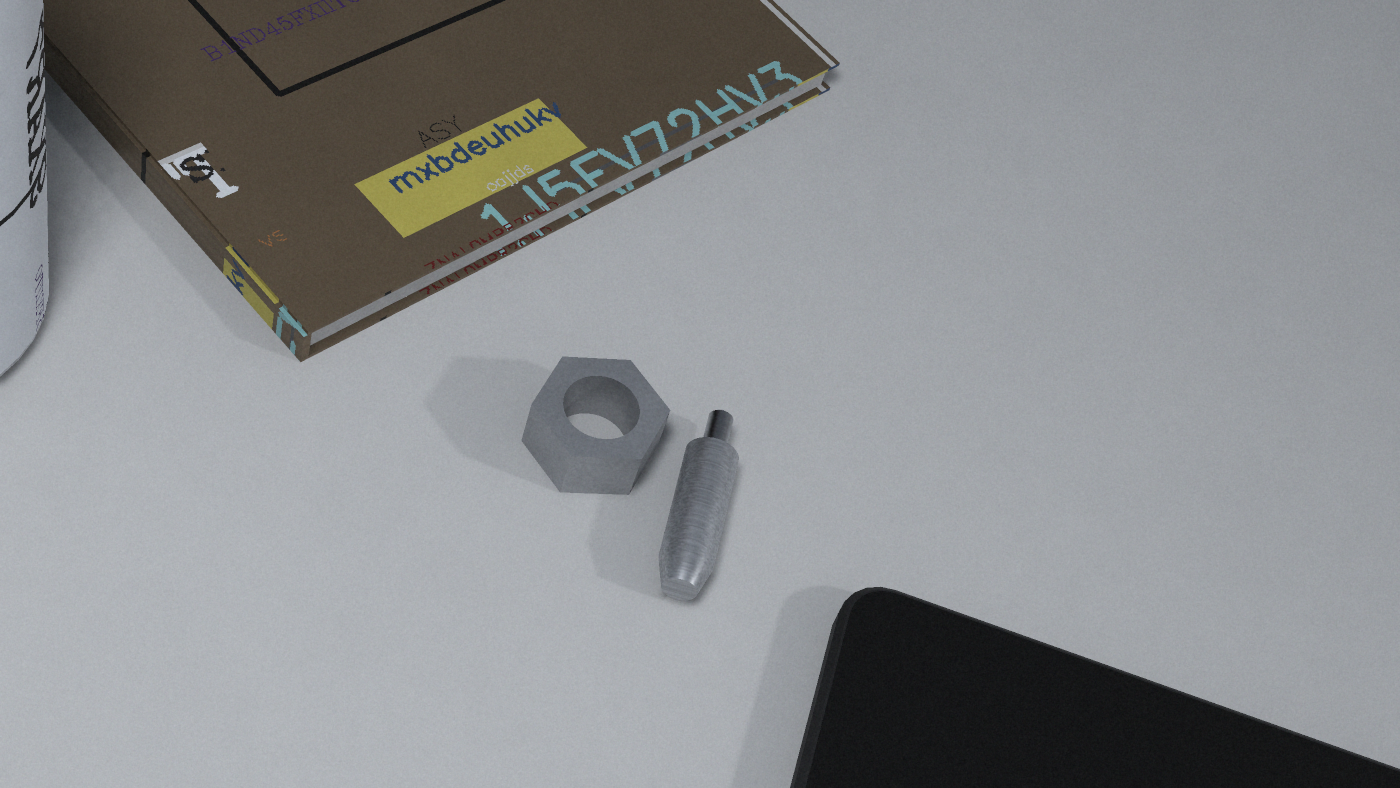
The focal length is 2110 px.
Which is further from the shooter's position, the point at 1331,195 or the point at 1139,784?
the point at 1331,195

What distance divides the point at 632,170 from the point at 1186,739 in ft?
0.584

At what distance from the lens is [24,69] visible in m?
0.369

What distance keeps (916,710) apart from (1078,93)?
0.669 feet

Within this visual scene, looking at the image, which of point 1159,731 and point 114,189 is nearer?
point 1159,731

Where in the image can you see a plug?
(698, 509)

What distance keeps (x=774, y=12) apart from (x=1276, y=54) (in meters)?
0.150

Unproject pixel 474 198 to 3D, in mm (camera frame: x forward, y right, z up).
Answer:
(473, -50, 44)

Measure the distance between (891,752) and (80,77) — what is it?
0.231 m

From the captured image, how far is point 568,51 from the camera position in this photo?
0.507m

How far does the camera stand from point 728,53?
520 mm

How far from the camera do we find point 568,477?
1.437 feet

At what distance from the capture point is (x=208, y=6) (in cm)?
48.9

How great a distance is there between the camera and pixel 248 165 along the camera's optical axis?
46.3 cm

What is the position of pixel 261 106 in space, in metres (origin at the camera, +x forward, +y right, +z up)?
(0.474, -0.098, 0.065)

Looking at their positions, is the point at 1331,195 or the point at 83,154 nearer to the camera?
the point at 83,154

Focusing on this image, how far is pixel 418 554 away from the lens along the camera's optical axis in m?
0.426

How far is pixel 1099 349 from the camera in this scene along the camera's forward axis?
50.2cm
